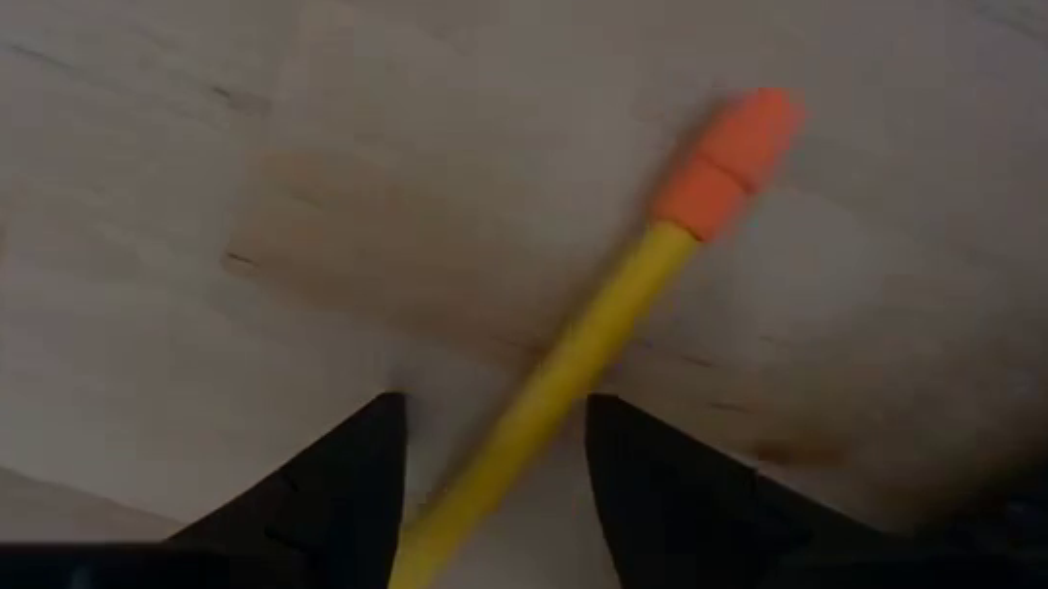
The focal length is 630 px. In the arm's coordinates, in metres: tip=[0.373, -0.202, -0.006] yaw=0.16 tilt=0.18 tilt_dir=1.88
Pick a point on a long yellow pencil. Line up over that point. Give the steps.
Long yellow pencil: pixel (574, 360)
Going straight down, the gripper lands at: (509, 428)
Offset right in the image ≈ 0.010 m
Offset up in the image ≈ 0.013 m
Image right, in the arm's axes = (cos(yaw), sin(yaw)) = (cos(0.16), sin(0.16)) = (0.987, 0.159)
Image up, in the arm's axes = (-sin(yaw), cos(yaw)) = (-0.159, 0.987)
Move = offset right · image right + offset up · image up = 0.010 · (0.987, 0.159) + 0.013 · (-0.159, 0.987) = (0.008, 0.014) m
New position = tip + move = (0.373, -0.202) + (0.008, 0.014) = (0.381, -0.188) m
Distance to move = √(0.008² + 0.014²) = 0.016 m
Lined up before moving (within 0.02 m)? 0.016 < 0.02, so yes
